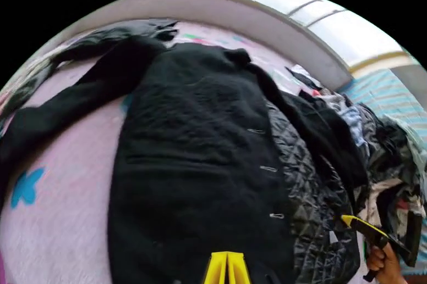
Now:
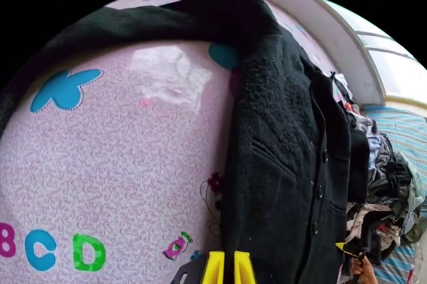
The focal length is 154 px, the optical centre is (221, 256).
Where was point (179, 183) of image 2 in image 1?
[102, 240]
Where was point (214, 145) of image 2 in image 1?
hidden
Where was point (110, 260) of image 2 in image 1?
out of view
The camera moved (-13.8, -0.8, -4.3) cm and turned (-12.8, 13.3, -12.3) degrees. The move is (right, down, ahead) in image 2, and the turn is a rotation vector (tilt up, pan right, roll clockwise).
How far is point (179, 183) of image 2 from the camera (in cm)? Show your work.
In image 1: (102, 240)
Lens distortion: too large to triangulate
Depth by eye ≈ 16.5 cm
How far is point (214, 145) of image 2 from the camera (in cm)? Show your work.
In image 1: hidden, so can't triangulate
Depth by eye ≈ 17.6 cm
